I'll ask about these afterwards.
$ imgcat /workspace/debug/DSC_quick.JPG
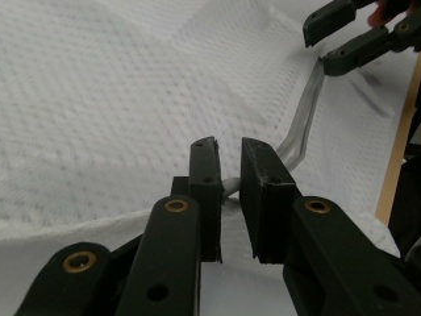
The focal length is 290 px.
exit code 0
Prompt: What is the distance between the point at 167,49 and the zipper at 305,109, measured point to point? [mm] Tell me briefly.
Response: About 110 mm apart.

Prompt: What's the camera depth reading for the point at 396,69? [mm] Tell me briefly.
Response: Around 292 mm.

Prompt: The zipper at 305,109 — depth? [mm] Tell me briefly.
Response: The zipper at 305,109 sits about 216 mm away.

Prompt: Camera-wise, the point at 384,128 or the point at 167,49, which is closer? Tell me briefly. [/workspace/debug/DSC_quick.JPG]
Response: Closer: the point at 167,49

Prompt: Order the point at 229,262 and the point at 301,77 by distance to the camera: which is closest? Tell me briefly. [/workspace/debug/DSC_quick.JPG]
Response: the point at 229,262

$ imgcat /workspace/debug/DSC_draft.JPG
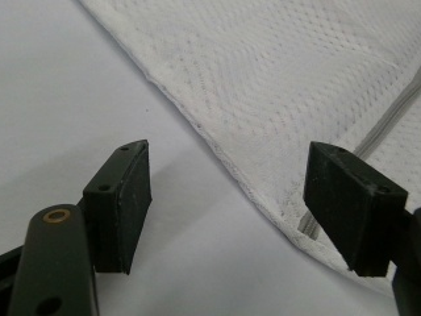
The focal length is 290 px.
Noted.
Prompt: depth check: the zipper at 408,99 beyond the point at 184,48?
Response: Yes.

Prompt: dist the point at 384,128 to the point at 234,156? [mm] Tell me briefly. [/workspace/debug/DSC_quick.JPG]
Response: Around 158 mm, point to point.

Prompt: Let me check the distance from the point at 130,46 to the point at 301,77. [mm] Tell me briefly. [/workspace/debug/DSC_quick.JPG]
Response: Around 133 mm.

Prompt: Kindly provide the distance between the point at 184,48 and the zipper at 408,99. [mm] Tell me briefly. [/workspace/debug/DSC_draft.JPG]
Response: Best guess: 169 mm.

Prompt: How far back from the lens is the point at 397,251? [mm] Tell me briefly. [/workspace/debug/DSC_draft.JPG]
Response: It's about 73 mm away.

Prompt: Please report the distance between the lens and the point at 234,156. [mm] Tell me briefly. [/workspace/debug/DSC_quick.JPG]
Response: I'd estimate 174 mm.

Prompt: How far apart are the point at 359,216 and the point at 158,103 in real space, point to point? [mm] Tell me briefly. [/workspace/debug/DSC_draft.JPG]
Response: Close to 106 mm.

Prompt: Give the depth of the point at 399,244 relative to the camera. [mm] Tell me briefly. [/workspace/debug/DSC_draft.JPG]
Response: Approximately 72 mm.

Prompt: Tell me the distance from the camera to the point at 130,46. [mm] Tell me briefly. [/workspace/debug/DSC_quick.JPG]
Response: About 185 mm from the camera.

